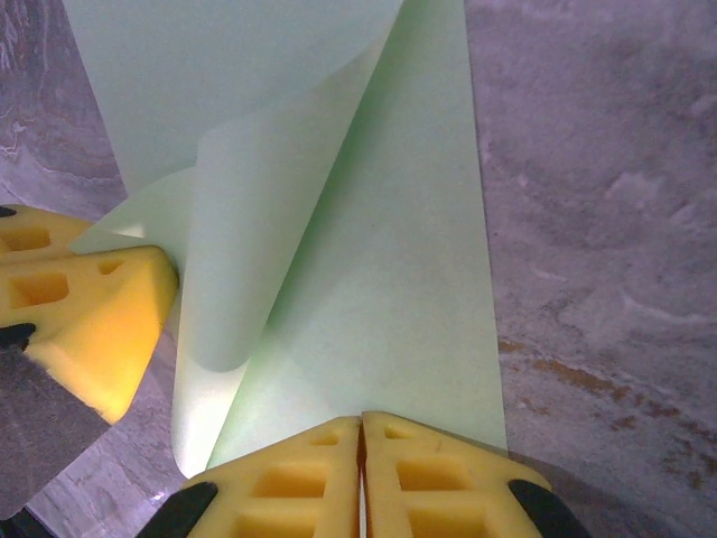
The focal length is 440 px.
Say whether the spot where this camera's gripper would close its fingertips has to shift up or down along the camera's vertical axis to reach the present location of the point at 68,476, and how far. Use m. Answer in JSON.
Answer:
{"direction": "down", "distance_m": 0.086}

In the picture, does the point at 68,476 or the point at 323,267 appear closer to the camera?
the point at 323,267

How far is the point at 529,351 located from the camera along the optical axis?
68 mm

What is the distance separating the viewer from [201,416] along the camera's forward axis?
0.119 m

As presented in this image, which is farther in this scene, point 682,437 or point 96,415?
point 96,415

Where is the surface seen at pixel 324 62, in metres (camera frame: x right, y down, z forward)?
(-0.006, -0.035, 0.074)

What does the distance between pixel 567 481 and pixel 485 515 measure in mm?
21

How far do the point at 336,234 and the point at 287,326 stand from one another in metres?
0.027

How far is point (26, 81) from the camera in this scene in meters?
0.140

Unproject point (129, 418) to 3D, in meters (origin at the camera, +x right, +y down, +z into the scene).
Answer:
(-0.092, 0.059, 0.173)

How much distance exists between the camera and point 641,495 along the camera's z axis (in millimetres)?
64

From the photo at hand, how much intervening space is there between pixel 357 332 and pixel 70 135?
0.375 ft

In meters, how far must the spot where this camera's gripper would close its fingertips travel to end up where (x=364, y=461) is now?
0.015

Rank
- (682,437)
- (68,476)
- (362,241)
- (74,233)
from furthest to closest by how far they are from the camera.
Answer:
1. (68,476)
2. (74,233)
3. (362,241)
4. (682,437)

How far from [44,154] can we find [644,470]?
0.185m

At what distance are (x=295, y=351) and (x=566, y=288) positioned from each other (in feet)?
0.195

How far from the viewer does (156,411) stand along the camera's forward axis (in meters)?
0.156

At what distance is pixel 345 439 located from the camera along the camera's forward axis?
0.255ft

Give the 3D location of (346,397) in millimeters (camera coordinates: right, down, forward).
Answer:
(-3, 28, 94)

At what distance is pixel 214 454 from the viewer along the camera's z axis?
0.134 m

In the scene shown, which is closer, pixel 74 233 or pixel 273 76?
pixel 273 76

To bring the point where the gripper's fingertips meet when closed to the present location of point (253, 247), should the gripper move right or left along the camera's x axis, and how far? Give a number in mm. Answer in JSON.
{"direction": "left", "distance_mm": 23}

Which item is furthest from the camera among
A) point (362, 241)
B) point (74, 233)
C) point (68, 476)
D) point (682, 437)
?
point (68, 476)

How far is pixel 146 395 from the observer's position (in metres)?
0.156

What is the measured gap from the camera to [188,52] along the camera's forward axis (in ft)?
0.305

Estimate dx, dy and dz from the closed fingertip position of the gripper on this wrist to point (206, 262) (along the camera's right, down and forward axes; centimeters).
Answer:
(-3.4, -3.7, 0.1)
